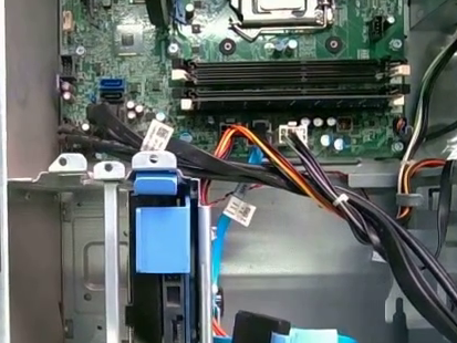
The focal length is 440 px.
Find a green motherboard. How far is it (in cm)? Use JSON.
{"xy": [110, 39], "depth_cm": 31.2}
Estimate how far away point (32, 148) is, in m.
0.245
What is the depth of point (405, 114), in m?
0.309
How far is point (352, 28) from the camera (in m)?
0.307
